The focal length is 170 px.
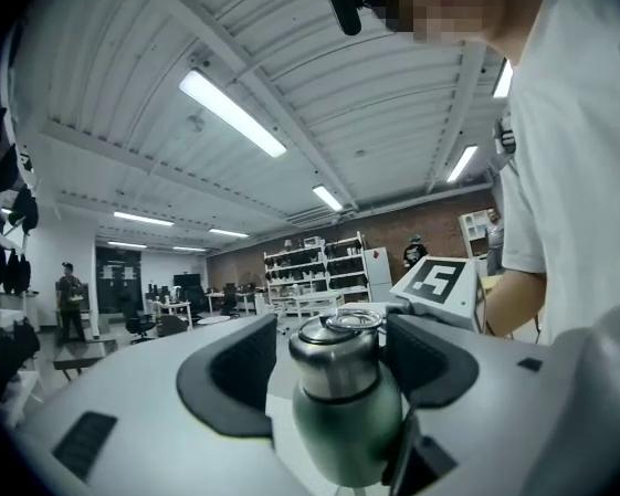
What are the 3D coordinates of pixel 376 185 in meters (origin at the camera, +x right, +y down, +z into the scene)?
(1.480, -1.424, 3.408)

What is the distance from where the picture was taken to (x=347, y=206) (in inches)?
167.79

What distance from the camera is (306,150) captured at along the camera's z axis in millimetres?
2013

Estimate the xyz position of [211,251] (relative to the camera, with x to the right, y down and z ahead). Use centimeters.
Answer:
(-326.2, 13.9, 521.5)

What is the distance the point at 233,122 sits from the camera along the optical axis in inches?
46.22

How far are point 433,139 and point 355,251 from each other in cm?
305.7

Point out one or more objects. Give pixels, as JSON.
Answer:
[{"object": "lid", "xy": [337, 356]}]

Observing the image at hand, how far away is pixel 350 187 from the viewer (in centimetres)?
341.6

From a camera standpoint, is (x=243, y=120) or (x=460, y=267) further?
(x=243, y=120)

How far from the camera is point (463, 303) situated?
0.102 metres

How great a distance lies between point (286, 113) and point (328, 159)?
3.785ft

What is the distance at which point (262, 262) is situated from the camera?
4.978 meters

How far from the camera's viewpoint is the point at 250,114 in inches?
45.28

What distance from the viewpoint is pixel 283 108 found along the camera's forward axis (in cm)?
133.0

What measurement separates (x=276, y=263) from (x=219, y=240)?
6.412 feet

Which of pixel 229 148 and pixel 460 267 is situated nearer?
pixel 460 267

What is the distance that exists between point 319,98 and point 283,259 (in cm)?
395.1
